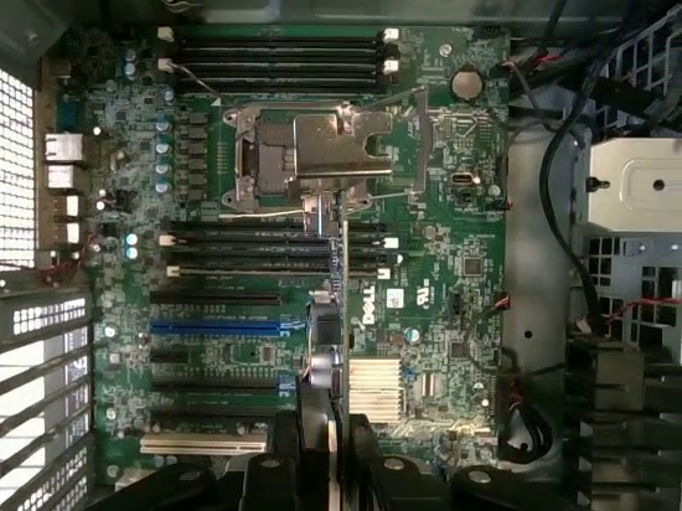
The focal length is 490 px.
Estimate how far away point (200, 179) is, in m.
0.329
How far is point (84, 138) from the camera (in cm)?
31.1
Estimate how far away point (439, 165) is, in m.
0.328
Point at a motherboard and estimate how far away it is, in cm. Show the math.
Pixel: (215, 125)
Endpoints: (86, 257), (503, 241)
Apparent size = √((503 − 86)² + (257 − 241)²) = 417 px
Actual size ≈ 28.7 cm
Distance = focal length × actual size ÷ apparent size = 490 × 28.7 ÷ 417 = 33.7 cm
